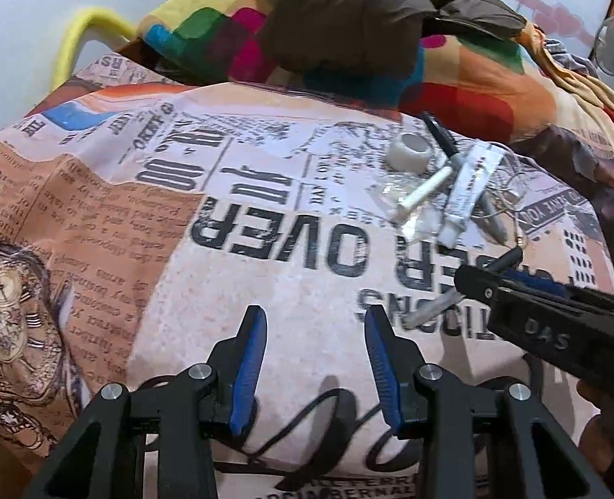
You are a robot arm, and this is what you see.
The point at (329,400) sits 14.5 centimeters from the camera.
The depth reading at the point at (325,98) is 31.7 centimeters.
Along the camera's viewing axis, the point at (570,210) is 25.9 centimeters out.
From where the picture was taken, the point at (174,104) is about 27.8 centimeters away.
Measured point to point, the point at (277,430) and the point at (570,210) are 37.6 centimeters apart.
